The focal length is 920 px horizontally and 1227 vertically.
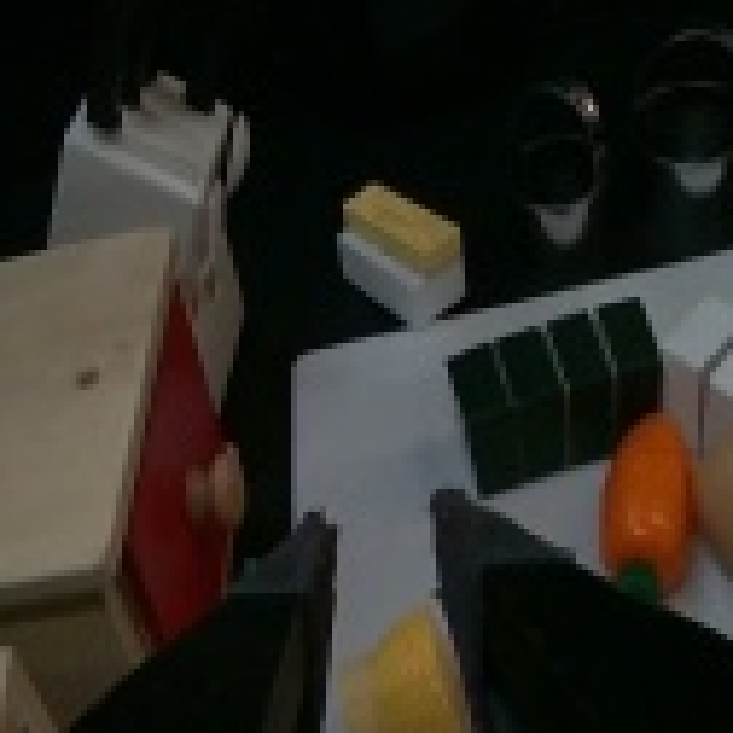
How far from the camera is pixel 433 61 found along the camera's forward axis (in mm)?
555

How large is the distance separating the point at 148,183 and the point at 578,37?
1.068 ft

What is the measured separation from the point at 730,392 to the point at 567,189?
0.14 meters

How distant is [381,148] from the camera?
1.813ft

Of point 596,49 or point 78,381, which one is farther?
point 596,49

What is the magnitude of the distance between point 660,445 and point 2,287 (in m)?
0.26

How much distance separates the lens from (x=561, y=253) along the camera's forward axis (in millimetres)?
456

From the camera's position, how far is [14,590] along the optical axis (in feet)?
0.87

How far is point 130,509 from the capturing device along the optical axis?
11.20 inches

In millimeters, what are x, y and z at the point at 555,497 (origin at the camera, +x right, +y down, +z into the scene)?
(76, 40, 367)

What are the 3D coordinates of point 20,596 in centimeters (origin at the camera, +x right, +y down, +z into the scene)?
(-10.2, 5.1, 26.6)

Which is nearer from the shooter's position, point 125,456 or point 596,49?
point 125,456

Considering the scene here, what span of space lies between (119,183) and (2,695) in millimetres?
199

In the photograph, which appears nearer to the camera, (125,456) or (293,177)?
(125,456)

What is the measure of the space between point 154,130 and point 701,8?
1.206 ft

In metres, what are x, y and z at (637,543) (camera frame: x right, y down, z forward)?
(0.094, 0.047, 0.317)

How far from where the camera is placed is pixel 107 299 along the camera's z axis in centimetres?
34.3

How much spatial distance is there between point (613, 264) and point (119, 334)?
9.44 inches

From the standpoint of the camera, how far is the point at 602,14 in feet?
1.95

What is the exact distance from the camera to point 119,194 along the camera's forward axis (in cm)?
38.1

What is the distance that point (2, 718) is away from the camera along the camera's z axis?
0.703 feet
